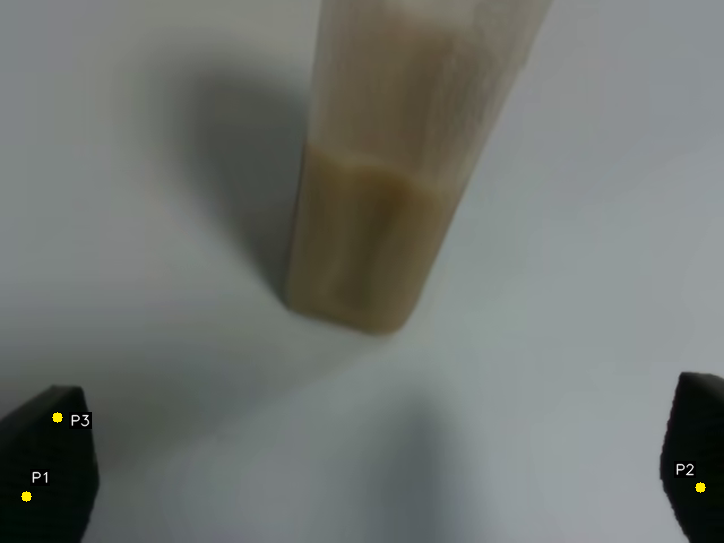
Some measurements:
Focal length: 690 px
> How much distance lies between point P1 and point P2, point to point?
4.0 in
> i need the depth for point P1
3.8 in
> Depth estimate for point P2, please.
4.4 in
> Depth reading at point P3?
4.2 in
